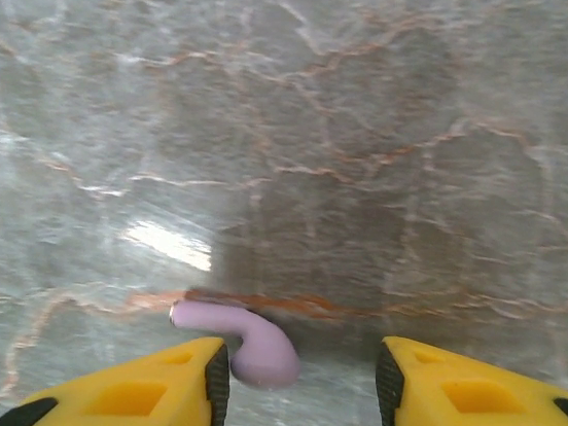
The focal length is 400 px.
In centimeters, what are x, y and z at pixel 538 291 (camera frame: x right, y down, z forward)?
(5.3, 1.6, 8.1)

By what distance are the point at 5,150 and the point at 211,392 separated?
76mm

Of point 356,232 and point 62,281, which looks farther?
point 62,281

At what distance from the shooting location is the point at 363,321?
9.1 cm

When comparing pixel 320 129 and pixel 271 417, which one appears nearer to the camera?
pixel 320 129

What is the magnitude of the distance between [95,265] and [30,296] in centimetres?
2.4

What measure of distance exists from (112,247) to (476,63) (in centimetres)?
9.1

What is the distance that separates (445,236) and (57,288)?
0.098m

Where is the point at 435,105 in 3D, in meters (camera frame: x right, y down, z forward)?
(0.029, -0.021, 0.075)

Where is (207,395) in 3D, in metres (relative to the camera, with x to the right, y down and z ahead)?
(-0.015, 0.035, 0.078)

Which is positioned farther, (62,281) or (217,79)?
(62,281)

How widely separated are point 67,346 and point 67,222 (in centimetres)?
3.7

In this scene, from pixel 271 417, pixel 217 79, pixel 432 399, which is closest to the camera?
pixel 432 399

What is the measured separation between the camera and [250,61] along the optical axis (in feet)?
0.266

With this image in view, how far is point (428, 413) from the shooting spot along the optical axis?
6.0 centimetres

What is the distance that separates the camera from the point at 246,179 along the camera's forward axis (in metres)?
0.088

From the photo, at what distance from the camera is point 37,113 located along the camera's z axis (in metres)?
0.095

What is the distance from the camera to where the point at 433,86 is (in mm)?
75

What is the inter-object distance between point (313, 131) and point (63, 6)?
6.0 cm

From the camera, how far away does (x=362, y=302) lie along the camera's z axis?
0.296ft

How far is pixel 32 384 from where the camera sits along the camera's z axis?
0.121 metres

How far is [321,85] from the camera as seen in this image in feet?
0.260

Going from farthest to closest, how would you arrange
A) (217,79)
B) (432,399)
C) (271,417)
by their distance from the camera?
(271,417)
(217,79)
(432,399)
